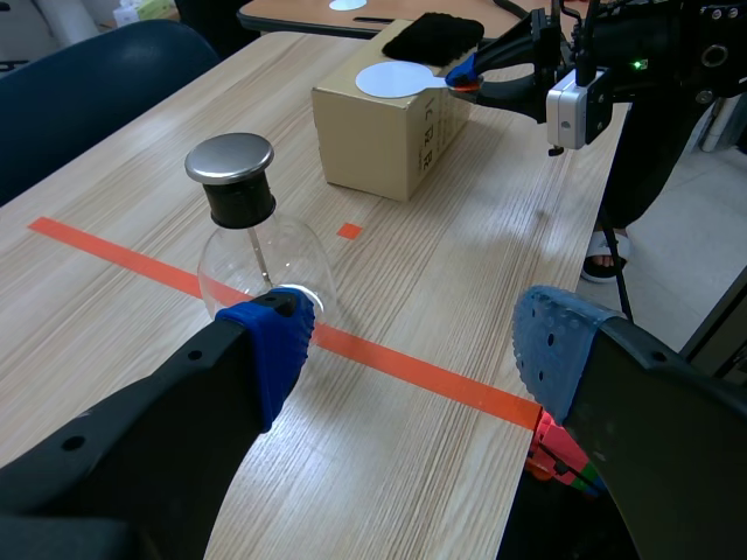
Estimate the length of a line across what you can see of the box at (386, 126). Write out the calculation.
Real size ≈ 13.1 cm
Opposite edges: (342, 64), (423, 177)
Size in the image = sqrt((423 - 342)^2 + (177 - 64)^2) = 139 px
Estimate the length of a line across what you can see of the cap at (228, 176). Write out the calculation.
Real size ≈ 5.4 cm
Opposite edges: (228, 134), (230, 228)
Size in the image = sqrt((230 - 228)^2 + (228 - 134)^2) = 94 px
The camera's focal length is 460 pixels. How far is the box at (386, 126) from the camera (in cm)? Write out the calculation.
Depth = focal length * real size / size in the image = 460 * 13.1 / 139 = 43.4 cm
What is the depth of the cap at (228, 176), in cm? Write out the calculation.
Depth = focal length * real size / size in the image = 460 * 5.4 / 94 = 26.4 cm
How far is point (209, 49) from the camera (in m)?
0.721
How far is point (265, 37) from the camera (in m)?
0.768
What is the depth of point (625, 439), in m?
0.092
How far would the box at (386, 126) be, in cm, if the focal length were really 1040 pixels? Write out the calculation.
Depth = focal length * real size / size in the image = 1040 * 13.1 / 139 = 98.0 cm
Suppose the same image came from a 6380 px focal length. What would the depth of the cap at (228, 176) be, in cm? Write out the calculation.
Depth = focal length * real size / size in the image = 6380 * 5.4 / 94 = 366.5 cm
